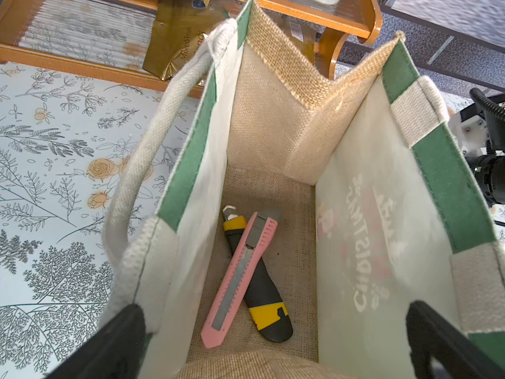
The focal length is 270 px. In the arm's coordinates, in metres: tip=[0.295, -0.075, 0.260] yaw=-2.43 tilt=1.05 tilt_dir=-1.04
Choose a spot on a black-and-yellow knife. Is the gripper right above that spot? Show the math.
Black-and-yellow knife: pixel (266, 307)
Going straight down, the gripper lands at: (209, 330)
Gap right in the picture ≈ 0.059 m
Gap up in the picture ≈ 0.021 m
Picture right, in the arm's axes = (cos(yaw), sin(yaw)) = (cos(-2.43), sin(-2.43)) = (-0.757, -0.653)
Picture up, in the arm's axes = (-sin(yaw), cos(yaw)) = (0.653, -0.757)
Move = gap right · picture right + gap up · picture up = 0.059 · (-0.757, -0.653) + 0.021 · (0.653, -0.757) = (-0.031, -0.054) m
New position = tip + move = (0.295, -0.075) + (-0.031, -0.054) = (0.264, -0.129) m
Distance to move = √((-0.031)² + (-0.054)²) = 0.062 m
Lined up (within 0.02 m)? 0.062 ≥ 0.02, so no
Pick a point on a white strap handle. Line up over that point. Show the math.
White strap handle: pixel (210, 52)
Going straight down, the gripper lands at: (209, 330)
Gap right in the picture ≈ -0.035 m
Gap up in the picture ≈ 0.121 m
Picture right, in the arm's axes = (cos(yaw), sin(yaw)) = (cos(-2.43), sin(-2.43)) = (-0.757, -0.653)
Picture up, in the arm's axes = (-sin(yaw), cos(yaw)) = (0.653, -0.757)
Move = gap right · picture right + gap up · picture up = -0.035 · (-0.757, -0.653) + 0.121 · (0.653, -0.757) = (0.106, -0.069) m
New position = tip + move = (0.295, -0.075) + (0.106, -0.069) = (0.401, -0.144) m
Distance to move = √(0.106² + (-0.069)²) = 0.126 m
Lined up before moving (within 0.02 m)? 0.126 ≥ 0.02, so no
